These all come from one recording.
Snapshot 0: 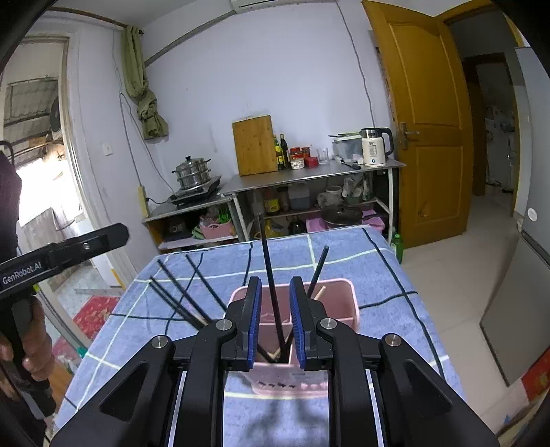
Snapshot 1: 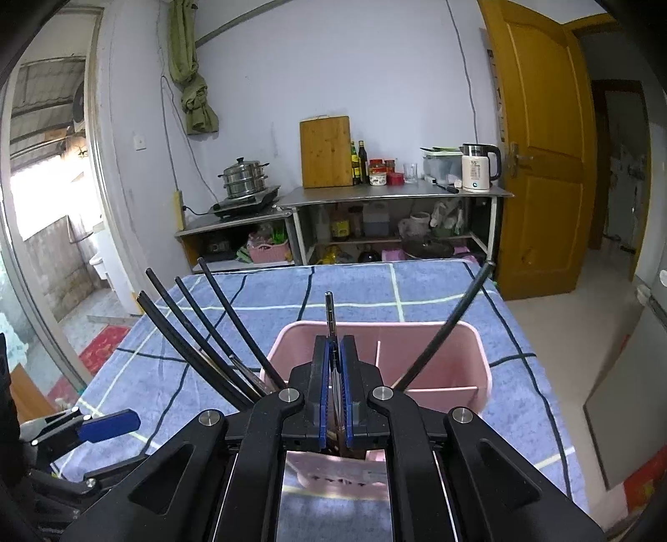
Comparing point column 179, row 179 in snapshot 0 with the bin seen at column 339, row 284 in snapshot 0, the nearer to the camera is the bin seen at column 339, row 284 in snapshot 0.
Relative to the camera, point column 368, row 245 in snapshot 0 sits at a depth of 50 centimeters.
